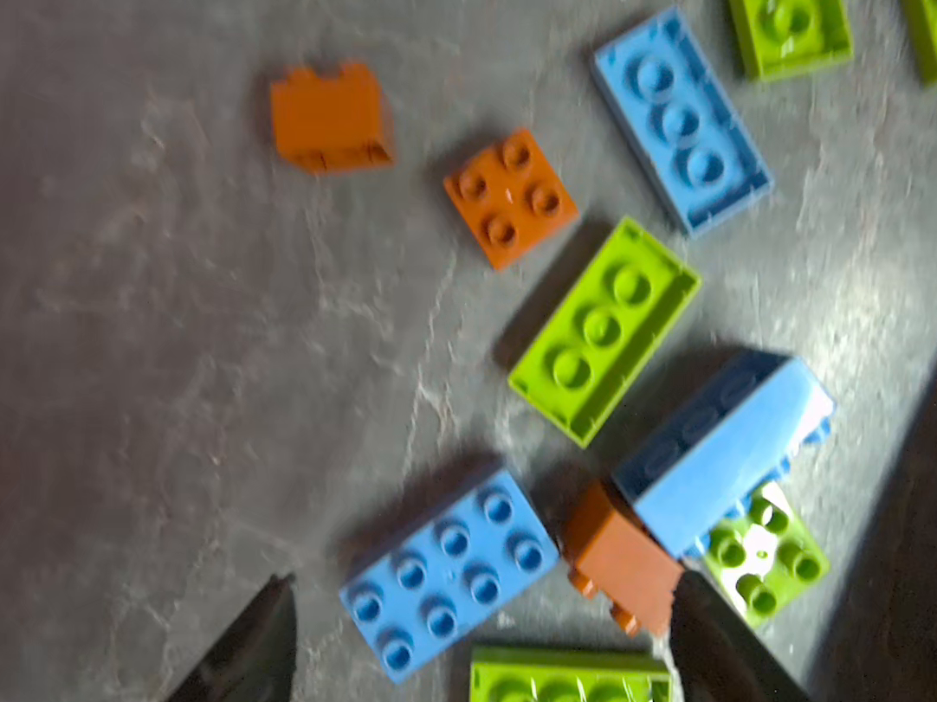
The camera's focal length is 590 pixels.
Q: Working up from the photo's lower edge, would the blue brick at (655, 78) be met later than the orange lego at (511, 197)?
Options: yes | no
A: yes
Q: A stop to keep the blue brick at (655, 78) from being shoved away by the gripper should go on which side of the blue brick at (655, 78), left or right, in the camera's view?
Options: right | left
A: right
Q: Sweeping the blue brick at (655, 78) away from the orange lego at (511, 197) means moving it which way in the image, right or left?
Options: right | left
A: right
